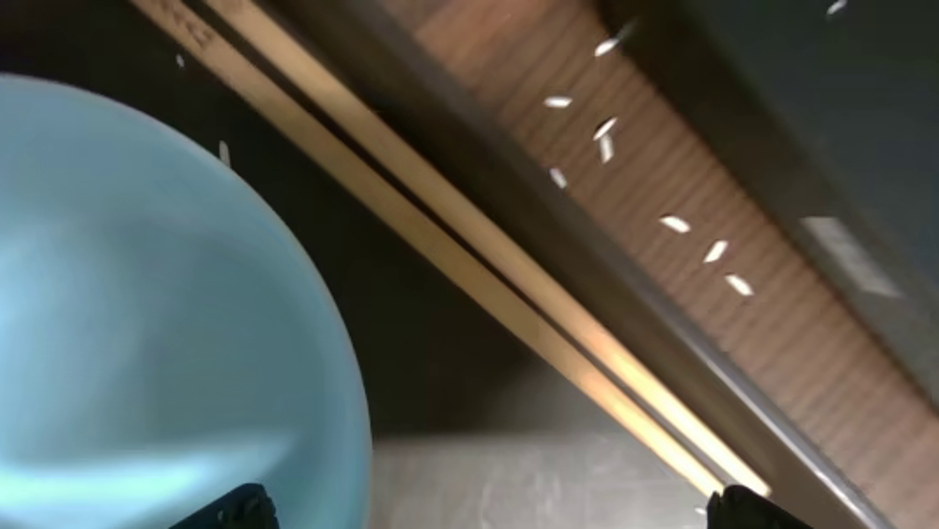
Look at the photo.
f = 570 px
end effector approach offset of the light blue bowl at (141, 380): 4 cm
the light blue bowl lateral offset relative to the gripper: 8 cm left
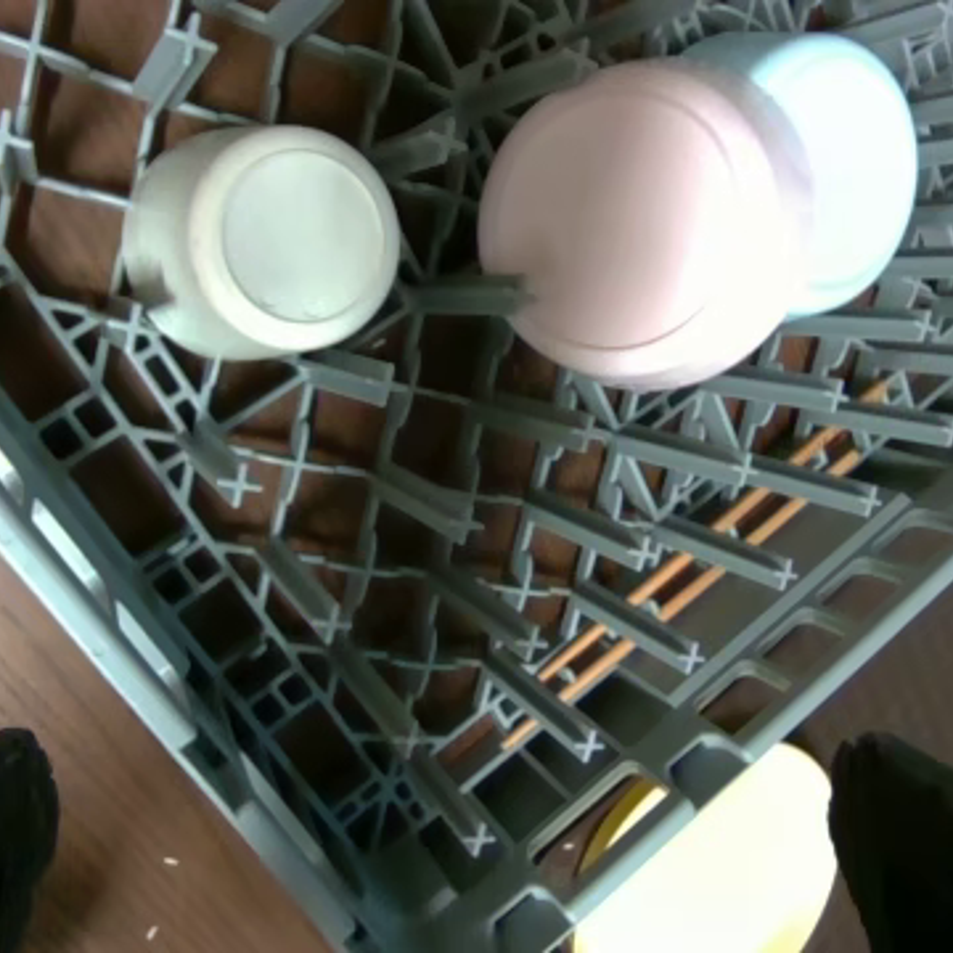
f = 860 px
end effector approach offset of the dish rack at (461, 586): 24 cm
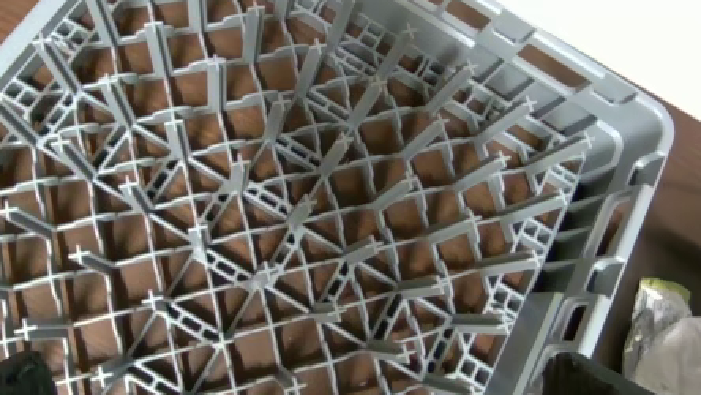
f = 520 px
end effector approach offset of the grey dish rack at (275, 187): 33 cm
